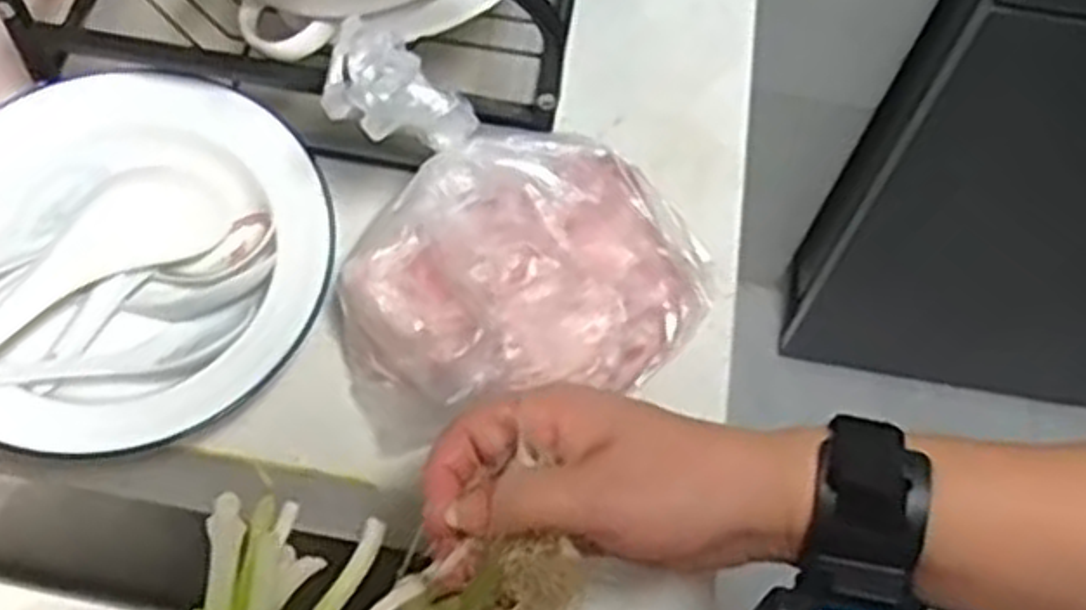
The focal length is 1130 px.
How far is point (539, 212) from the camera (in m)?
0.449
